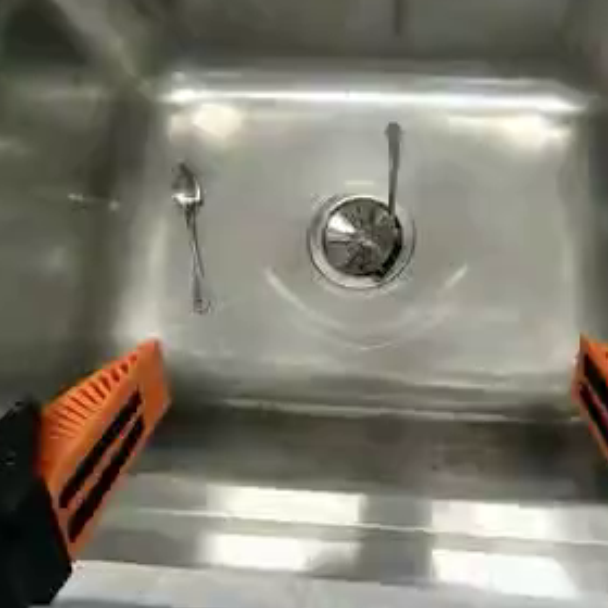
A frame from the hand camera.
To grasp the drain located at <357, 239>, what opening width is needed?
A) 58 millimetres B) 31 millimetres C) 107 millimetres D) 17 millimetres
C
